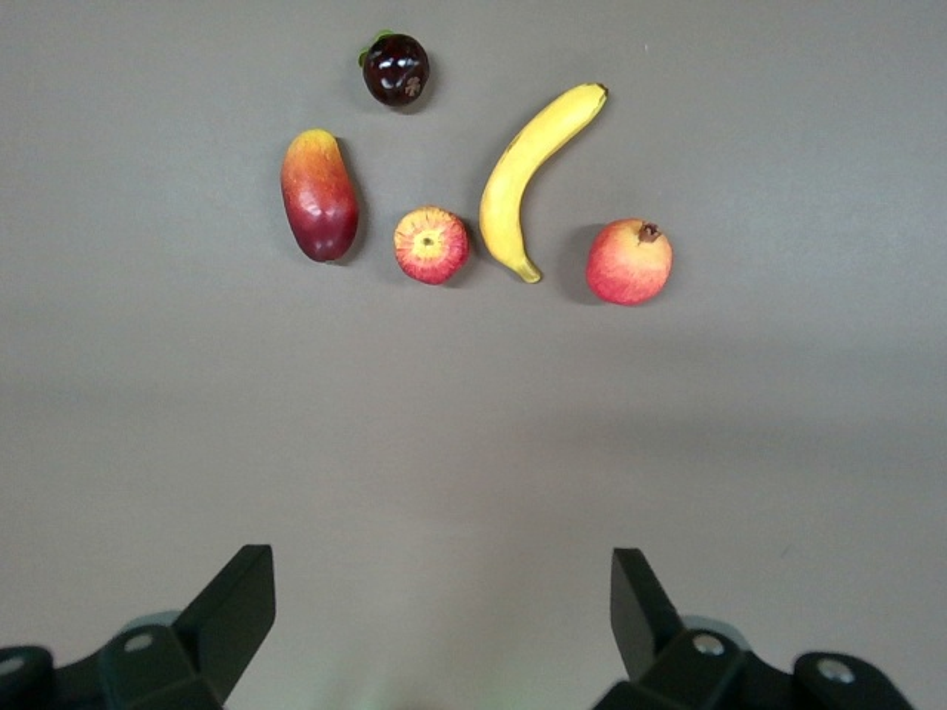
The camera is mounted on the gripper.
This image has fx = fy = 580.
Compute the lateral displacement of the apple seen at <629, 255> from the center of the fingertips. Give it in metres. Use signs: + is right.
0.142
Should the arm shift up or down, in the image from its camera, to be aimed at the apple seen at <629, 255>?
up
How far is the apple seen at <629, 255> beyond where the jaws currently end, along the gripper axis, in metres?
0.350
